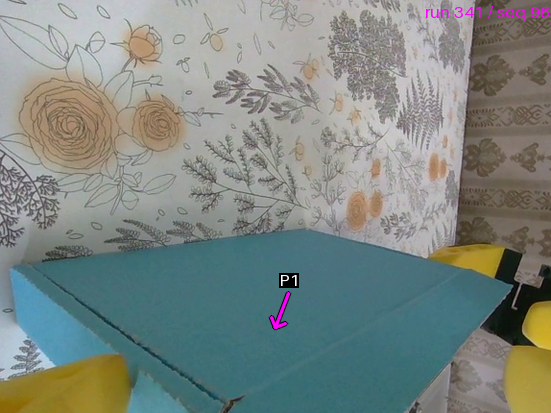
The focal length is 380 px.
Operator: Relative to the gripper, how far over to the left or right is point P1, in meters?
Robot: 0.013 left
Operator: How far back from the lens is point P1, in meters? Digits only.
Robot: 0.126
